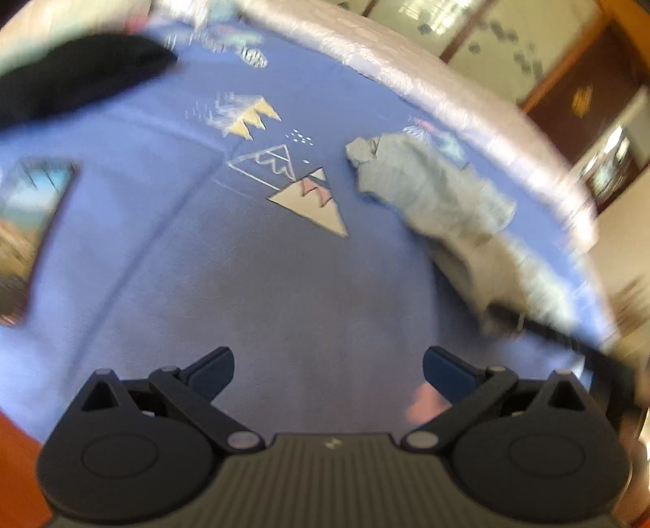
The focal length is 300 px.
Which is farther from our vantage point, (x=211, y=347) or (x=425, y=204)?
(x=425, y=204)

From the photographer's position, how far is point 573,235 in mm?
854

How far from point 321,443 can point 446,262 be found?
0.315m

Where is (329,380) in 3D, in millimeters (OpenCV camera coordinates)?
(-1, 74, 211)

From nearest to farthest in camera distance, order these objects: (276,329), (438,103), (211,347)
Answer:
(211,347), (276,329), (438,103)

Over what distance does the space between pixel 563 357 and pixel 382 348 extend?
39.7 centimetres

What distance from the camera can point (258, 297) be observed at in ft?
0.736

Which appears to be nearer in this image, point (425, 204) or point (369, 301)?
point (369, 301)

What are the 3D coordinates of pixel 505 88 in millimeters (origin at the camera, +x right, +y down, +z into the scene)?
(1177, -1288, 1497)

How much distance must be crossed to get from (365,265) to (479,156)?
0.681m

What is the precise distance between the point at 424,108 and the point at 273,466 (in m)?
0.863

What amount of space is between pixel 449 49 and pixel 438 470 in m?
2.178

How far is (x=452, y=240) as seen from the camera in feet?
1.083

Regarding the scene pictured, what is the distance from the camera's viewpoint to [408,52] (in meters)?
0.908

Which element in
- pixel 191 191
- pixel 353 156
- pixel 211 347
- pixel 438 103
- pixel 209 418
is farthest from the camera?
pixel 438 103

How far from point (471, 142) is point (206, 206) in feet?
2.567

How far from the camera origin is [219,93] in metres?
0.360

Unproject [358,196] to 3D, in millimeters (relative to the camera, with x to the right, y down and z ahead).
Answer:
(33, -100, 357)

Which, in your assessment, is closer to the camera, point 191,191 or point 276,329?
point 276,329

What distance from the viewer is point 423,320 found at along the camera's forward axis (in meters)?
0.290

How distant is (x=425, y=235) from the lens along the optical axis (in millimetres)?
357

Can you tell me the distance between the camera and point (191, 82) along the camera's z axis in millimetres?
350

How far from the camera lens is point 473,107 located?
30.90 inches
